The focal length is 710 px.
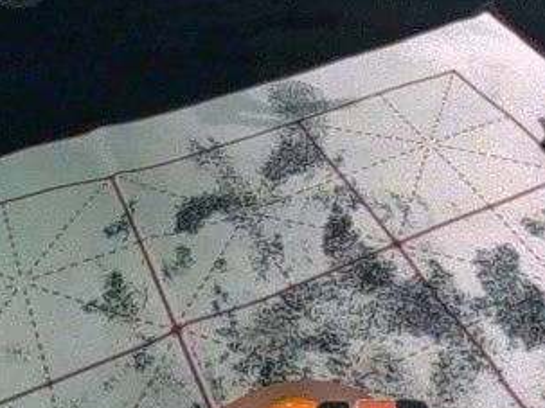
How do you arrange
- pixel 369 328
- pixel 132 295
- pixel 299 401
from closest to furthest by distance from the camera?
pixel 299 401, pixel 369 328, pixel 132 295

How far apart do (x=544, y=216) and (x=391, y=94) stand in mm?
114

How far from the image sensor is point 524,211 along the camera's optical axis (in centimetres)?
30.8

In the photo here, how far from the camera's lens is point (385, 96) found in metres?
0.380

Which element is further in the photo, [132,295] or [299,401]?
[132,295]

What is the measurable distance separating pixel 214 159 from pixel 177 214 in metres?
0.041

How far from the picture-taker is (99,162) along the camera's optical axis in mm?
355

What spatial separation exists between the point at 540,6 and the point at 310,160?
0.677 feet

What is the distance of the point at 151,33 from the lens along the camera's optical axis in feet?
1.447

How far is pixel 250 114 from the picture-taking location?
0.377 m

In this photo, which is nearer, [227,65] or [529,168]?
[529,168]

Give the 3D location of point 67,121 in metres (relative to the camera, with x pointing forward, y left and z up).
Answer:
(0.381, 0.106, 0.043)

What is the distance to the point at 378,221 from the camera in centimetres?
31.1

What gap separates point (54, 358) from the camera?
27.5cm

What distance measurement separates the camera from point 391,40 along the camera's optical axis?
1.374ft

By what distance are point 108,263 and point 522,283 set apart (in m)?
0.172

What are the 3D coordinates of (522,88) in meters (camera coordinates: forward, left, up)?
(0.374, -0.136, 0.063)

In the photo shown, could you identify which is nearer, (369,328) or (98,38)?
(369,328)

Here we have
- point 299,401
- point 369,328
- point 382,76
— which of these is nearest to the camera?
point 299,401

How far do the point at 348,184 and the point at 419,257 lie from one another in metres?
0.055

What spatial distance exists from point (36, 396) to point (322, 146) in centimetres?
17.2

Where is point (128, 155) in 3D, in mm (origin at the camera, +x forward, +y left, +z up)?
(357, 70, 24)

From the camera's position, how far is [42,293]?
0.296 meters
